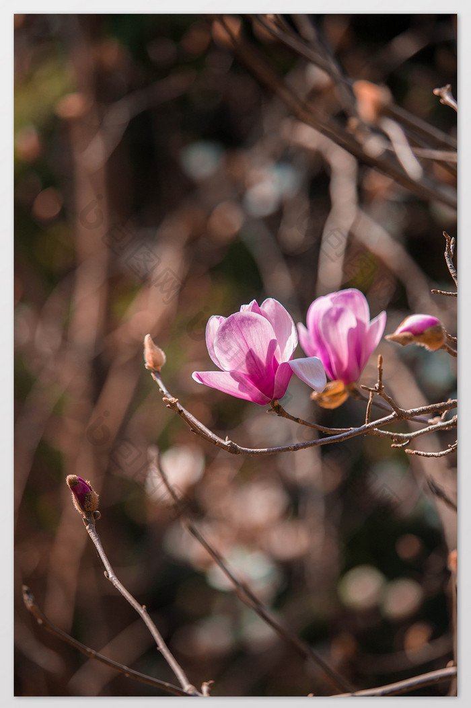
(1) How wide does the hand have to open to take the pink magnolia flower near (257, 354) in cm? Reply in plain English.
Solution: About 8.9 centimeters across.
(2) Guess how far the pink magnolia flower near (257, 354) is from the lens. Use cm. Reply in plain English.
Solution: 56.9 centimeters, roughly.
